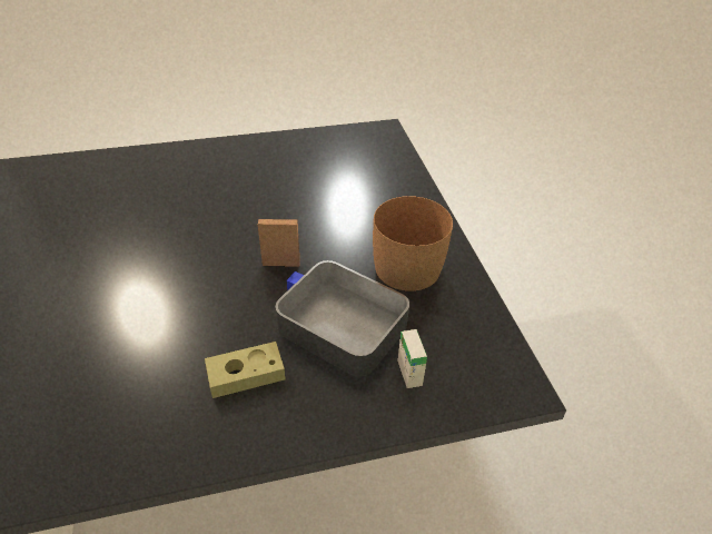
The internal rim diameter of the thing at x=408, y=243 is 5.6 in.
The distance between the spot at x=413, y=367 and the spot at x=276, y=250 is 14.5 in.
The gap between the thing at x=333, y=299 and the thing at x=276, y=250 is 2.4 in.
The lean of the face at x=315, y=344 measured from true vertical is 0 deg.
